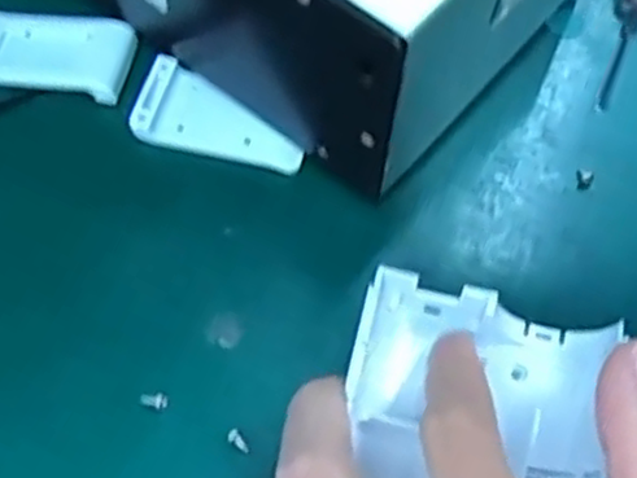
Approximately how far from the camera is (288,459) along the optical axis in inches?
7.88

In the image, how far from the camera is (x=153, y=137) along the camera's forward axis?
0.283 metres

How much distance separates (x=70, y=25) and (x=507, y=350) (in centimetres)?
18.0

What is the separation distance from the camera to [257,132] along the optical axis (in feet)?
0.926

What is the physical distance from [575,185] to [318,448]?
135 millimetres

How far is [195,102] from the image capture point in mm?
289

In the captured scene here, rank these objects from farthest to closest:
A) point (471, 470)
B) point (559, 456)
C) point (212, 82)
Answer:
1. point (212, 82)
2. point (559, 456)
3. point (471, 470)

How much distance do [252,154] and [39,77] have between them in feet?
0.251

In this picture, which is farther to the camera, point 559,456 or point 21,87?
point 21,87

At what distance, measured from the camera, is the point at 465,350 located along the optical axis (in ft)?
0.732

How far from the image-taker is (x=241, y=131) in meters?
0.283

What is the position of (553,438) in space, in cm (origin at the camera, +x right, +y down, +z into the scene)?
(6.2, 5.3, 23.0)

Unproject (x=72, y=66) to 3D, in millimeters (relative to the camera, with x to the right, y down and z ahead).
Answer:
(-81, -57, 293)

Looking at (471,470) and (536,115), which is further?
(536,115)

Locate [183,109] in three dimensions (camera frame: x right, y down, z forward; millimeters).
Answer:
(-44, -42, 288)

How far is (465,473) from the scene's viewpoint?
0.606 ft

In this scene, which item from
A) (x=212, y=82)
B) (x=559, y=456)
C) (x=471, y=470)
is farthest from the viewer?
(x=212, y=82)

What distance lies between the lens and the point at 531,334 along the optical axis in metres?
0.244

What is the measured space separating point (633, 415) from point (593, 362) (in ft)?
0.107

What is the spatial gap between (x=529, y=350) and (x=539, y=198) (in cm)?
6.1

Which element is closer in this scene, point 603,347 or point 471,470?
point 471,470

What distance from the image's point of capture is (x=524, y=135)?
0.292 meters
